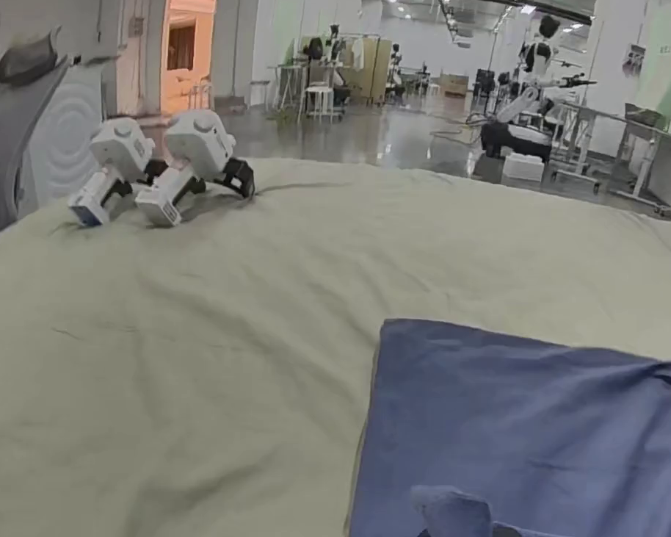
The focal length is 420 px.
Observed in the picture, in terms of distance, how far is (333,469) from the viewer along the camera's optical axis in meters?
0.253

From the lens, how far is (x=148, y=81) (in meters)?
6.204

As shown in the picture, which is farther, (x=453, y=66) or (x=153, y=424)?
(x=453, y=66)

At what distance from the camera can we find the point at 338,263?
0.529 m

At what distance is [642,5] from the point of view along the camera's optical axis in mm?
3827

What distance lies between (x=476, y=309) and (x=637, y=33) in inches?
235.34

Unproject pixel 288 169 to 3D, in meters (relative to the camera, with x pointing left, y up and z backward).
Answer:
(0.118, 0.232, -0.983)

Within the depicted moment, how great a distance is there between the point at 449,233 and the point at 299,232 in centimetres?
22.7

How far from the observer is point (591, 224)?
0.746 m

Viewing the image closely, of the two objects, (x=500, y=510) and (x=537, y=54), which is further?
(x=537, y=54)

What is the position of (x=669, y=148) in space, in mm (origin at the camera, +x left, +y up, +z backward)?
(-3020, 1340, -3004)

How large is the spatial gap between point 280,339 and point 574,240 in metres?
0.544

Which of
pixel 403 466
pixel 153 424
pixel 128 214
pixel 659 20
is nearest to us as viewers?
pixel 403 466

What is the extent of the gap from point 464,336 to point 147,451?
0.288 metres

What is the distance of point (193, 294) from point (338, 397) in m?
0.235

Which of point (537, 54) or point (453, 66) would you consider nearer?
point (537, 54)

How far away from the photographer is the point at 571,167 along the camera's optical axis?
3.626 meters

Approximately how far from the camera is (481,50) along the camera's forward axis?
579.7 centimetres

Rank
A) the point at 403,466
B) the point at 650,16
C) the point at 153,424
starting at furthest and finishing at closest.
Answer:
the point at 650,16
the point at 153,424
the point at 403,466

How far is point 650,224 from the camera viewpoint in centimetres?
81.5

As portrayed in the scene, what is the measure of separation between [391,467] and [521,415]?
0.367ft

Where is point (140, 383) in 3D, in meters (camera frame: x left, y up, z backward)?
(0.173, -0.088, -0.334)

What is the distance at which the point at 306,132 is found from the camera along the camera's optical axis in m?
4.535
